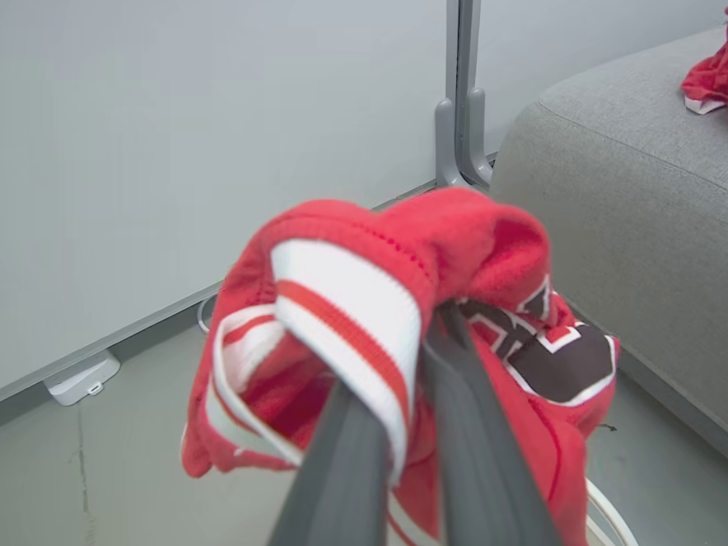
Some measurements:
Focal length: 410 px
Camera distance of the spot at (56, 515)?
About 55.6 cm.
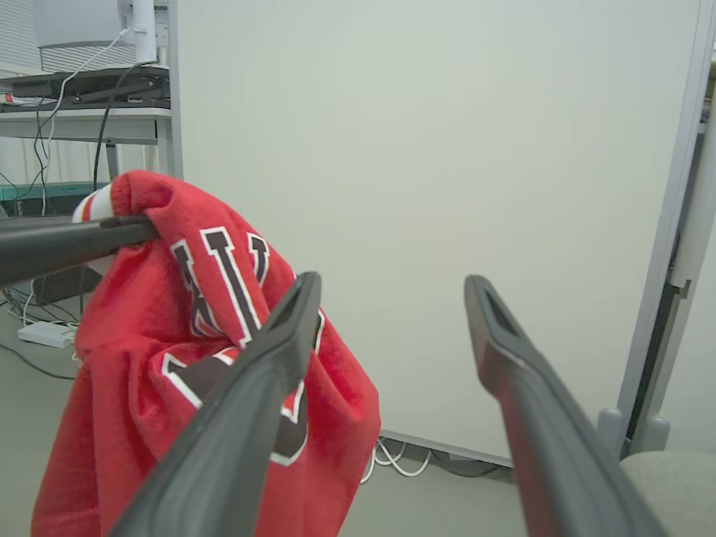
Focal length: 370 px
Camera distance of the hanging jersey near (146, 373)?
About 14.2 cm.
